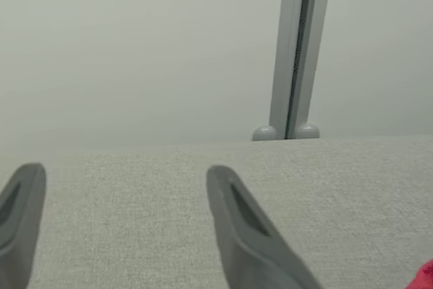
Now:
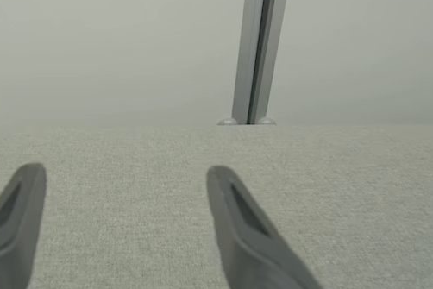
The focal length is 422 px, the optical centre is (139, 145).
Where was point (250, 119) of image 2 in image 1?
[289, 126]
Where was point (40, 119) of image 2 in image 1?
[63, 132]
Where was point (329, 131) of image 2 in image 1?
[393, 148]
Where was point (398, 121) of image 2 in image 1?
out of view
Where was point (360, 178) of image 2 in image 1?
out of view
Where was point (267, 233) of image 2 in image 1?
on the gripper
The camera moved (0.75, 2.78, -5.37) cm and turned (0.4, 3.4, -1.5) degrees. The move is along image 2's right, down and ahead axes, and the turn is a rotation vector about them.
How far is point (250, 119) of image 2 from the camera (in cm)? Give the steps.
Match in image 1: (289, 126)
Lens distortion: small
Without the rotation = (289, 126) rotated by (-0.4, -3.4, 1.5) degrees = (262, 133)
Disparity in y = 133 − 119 = 14 px
Pixels from centre = 133 − 145 = -12 px
Depth = (focal length × move down − pixels from centre × move ahead) / disparity = (422 × 2.78 − (-12) × (-5.37)) / 14 = (1173.16 − 64.44) / 14 = 1108.72 / 14 = 79.2 cm
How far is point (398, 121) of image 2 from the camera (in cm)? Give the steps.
Match in image 1: out of view, so can't triangulate
Depth ≈ 79.7 cm
